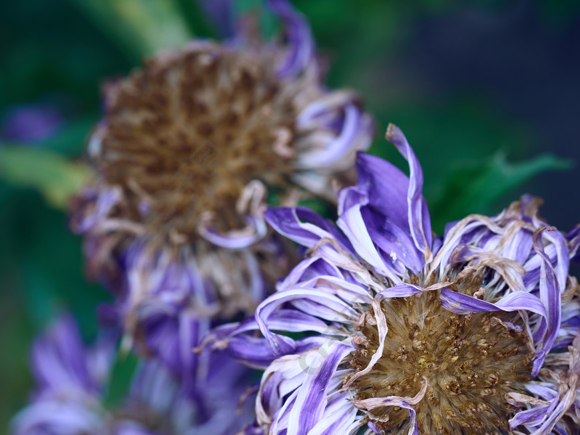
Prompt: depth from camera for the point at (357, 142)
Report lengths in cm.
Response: 14.0

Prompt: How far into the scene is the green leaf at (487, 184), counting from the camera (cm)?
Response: 13.0

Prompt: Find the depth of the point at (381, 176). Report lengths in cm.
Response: 12.3

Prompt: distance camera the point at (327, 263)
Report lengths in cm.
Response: 12.3

